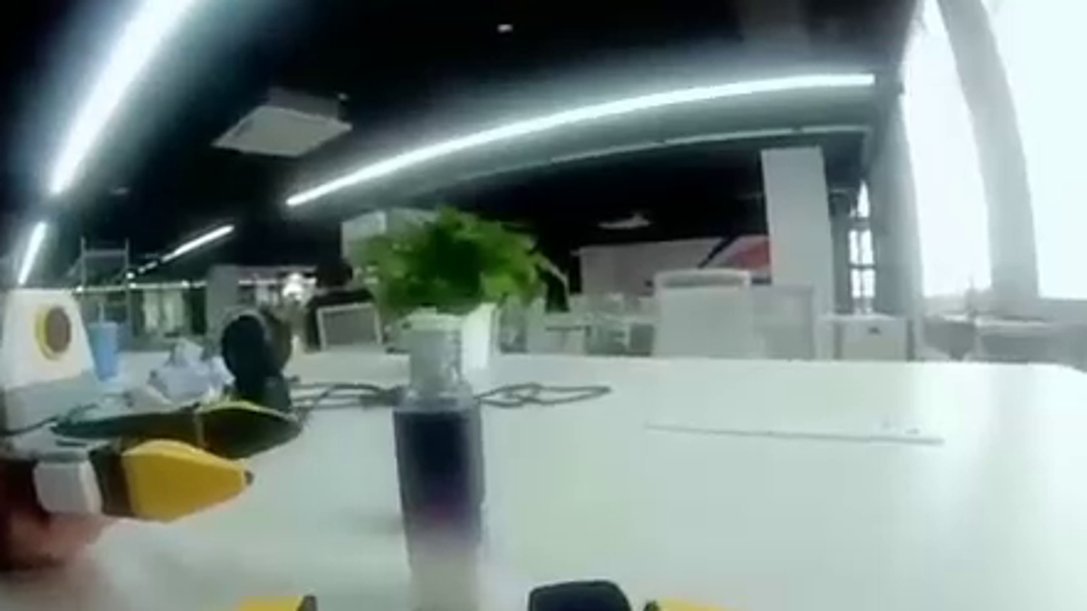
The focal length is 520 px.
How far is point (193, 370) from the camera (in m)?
0.77
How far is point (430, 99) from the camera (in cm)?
377.3
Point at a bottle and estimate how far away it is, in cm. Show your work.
Position in the image: (439, 461)
Endpoints: (397, 469), (480, 464)
Size in the image = √((480 - 397)² + (469 - 464)²) = 83 px
Actual size ≈ 3.1 cm
Distance from the camera = focal length · actual size / size in the image = 520 · 3.1 / 83 = 19.4 cm
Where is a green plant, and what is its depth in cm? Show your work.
Position in the image: (452, 264)
Endpoints: (367, 274), (535, 247)
Size in the image = √((535 - 367)² + (274 - 247)²) = 170 px
Actual size ≈ 31.6 cm
Distance from the camera = focal length · actual size / size in the image = 520 · 31.6 / 170 = 96.7 cm
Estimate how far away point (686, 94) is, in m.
3.44
